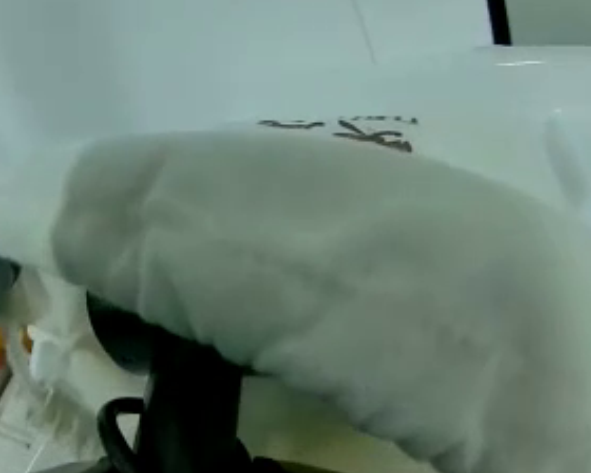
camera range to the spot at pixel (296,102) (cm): 32.5
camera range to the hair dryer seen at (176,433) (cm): 7.6
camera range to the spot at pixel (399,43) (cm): 25.5
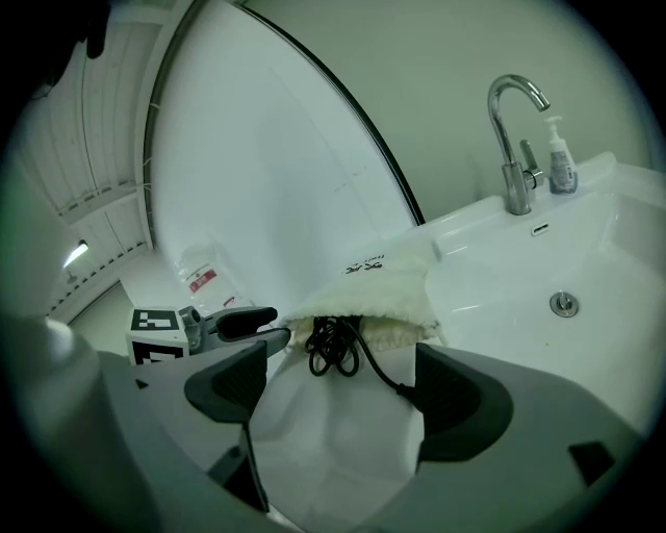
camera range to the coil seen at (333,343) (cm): 20.5
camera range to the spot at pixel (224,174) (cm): 55.9
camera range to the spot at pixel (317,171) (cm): 40.9
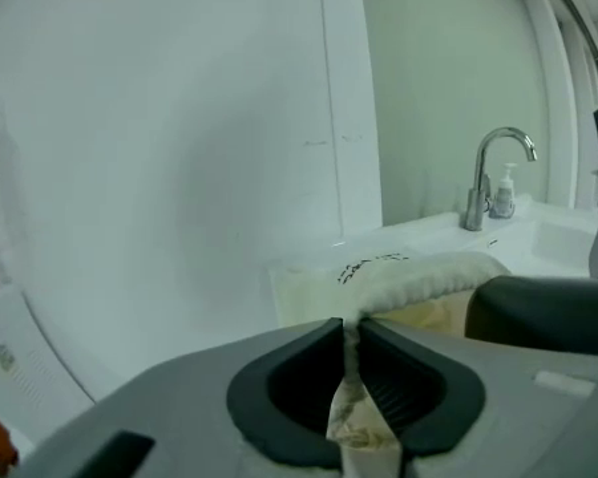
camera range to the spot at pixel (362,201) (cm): 38.4
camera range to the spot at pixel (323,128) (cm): 33.6
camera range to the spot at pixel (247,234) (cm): 38.5
